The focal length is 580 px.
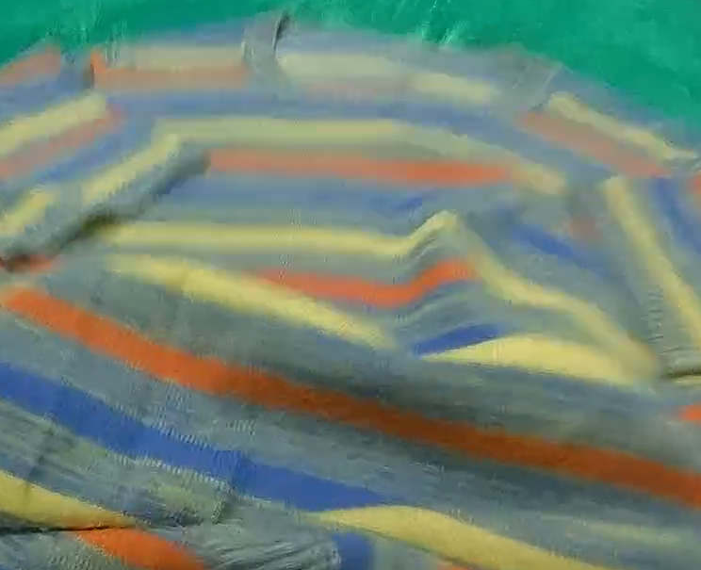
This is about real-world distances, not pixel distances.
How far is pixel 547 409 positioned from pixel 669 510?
42 millimetres

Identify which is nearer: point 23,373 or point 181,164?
point 23,373

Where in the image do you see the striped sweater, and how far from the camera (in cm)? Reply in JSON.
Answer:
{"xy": [312, 377], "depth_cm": 13.9}

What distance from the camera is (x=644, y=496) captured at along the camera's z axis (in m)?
0.127

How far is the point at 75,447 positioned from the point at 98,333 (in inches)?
1.21

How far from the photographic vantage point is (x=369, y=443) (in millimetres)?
135

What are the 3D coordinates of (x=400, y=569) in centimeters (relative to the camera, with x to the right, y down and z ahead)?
(1.2, 5.9, 11.4)

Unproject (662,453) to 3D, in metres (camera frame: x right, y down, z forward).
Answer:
(0.080, 0.036, 0.129)

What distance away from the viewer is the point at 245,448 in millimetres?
132

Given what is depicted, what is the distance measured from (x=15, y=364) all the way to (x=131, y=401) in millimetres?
33

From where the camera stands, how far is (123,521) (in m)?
0.117

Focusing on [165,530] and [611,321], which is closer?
[165,530]

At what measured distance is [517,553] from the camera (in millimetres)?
119

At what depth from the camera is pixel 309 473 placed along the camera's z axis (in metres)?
0.131

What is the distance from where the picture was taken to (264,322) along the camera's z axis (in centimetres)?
14.3

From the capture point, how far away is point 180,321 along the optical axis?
14.5 cm
